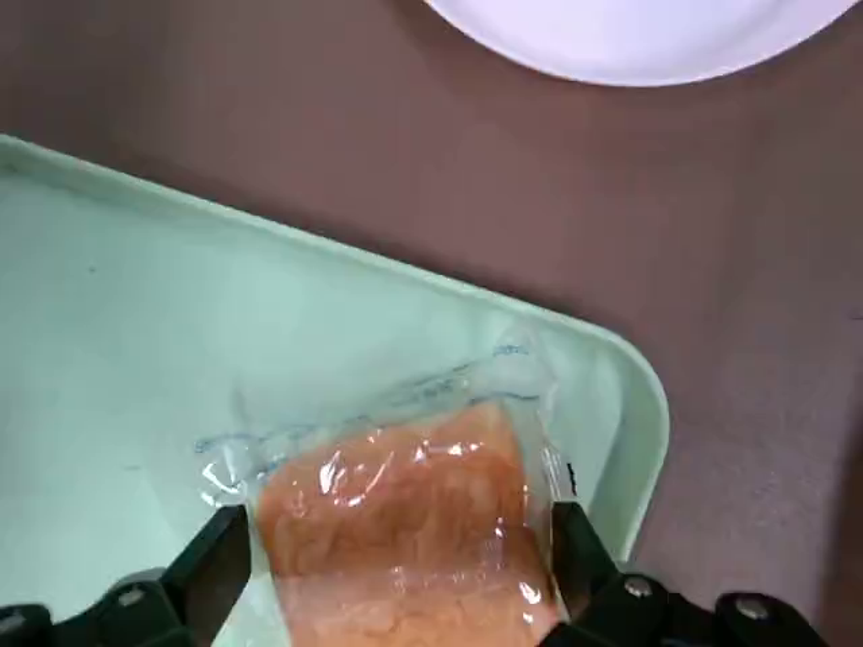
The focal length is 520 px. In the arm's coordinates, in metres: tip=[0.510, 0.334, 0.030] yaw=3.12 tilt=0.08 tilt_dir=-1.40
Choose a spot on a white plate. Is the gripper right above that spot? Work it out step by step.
White plate: pixel (595, 41)
Going straight down, the gripper lands at: (404, 508)
Error right in the image: about 0.062 m
Error up in the image: about 0.145 m
Image right, in the arm's axes = (cos(yaw), sin(yaw)) = (cos(3.12), sin(3.12)) = (-1.000, 0.022)
Image up, in the arm's axes = (-sin(yaw), cos(yaw)) = (-0.022, -1.000)
Move = error right * image right + error up * image up = 0.062 * (-1.000, 0.022) + 0.145 * (-0.022, -1.000) = (-0.065, -0.144) m
Target = tip + move = (0.510, 0.334) + (-0.065, -0.144) = (0.445, 0.190) m
Length of the move = sqrt((-0.065)^2 + (-0.144)^2) = 0.158 m
Lined up (within 0.02 m)? 0.158 >= 0.02, so no
